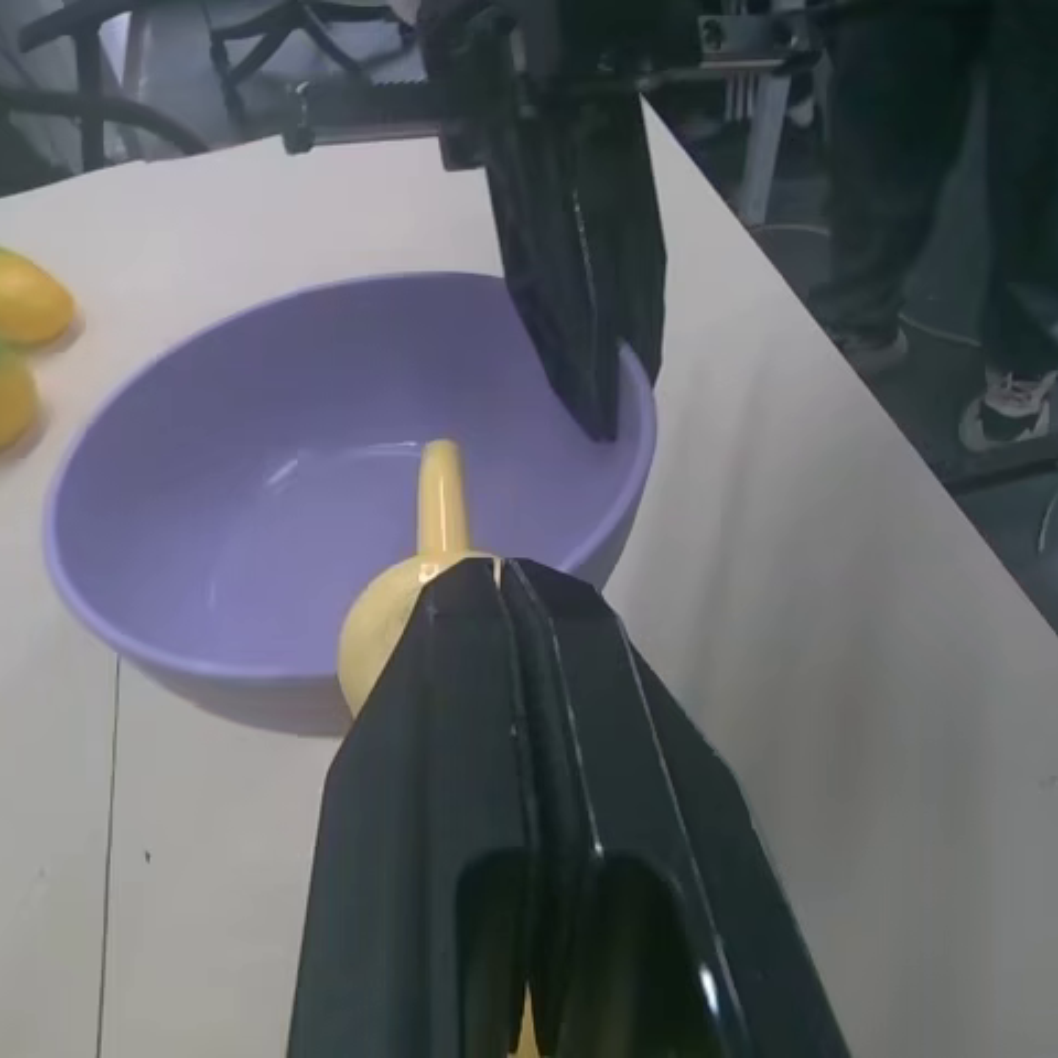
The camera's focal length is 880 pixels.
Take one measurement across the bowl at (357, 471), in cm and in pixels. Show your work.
Physical size ≈ 12.7 cm
Opposite edges: (56, 581), (642, 368)
Size in the image = √((642 − 56)² + (581 − 368)²) = 624 px
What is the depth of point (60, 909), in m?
0.301
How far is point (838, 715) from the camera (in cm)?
29.8
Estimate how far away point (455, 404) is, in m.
0.231
